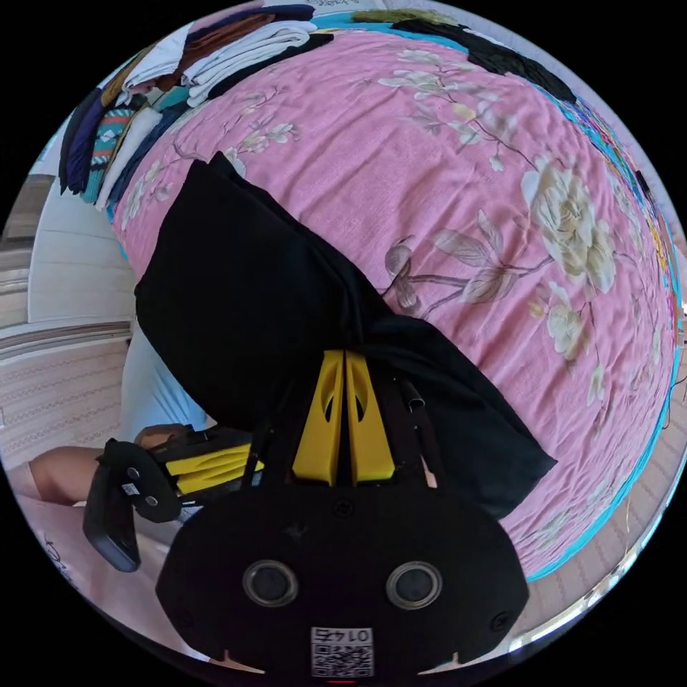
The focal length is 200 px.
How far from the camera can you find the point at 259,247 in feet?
0.474

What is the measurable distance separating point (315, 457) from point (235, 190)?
0.735 ft

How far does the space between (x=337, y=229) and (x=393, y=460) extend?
0.520ft

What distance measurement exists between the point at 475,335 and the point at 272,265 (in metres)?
0.171

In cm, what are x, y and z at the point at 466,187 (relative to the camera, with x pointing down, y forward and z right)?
(-14.3, 12.2, 10.8)

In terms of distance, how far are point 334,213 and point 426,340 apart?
12.6 cm

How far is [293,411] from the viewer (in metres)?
0.078

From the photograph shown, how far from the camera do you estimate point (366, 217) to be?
139 millimetres

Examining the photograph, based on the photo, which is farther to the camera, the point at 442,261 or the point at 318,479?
the point at 442,261

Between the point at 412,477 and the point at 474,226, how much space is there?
179 millimetres

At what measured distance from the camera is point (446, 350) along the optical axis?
0.459 ft

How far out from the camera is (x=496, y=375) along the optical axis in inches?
5.30

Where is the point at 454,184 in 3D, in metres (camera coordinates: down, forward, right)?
(-0.145, 0.123, 0.096)

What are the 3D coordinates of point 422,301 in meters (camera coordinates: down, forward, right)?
(-0.036, 0.142, 0.059)

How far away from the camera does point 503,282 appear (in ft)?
0.408

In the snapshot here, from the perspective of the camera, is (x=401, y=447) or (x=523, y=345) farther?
(x=523, y=345)

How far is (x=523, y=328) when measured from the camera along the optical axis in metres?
0.124

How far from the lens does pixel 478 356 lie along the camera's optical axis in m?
0.138

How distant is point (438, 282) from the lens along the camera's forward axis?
0.138m

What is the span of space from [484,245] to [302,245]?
14.8cm

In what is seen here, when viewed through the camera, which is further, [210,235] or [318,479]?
[210,235]
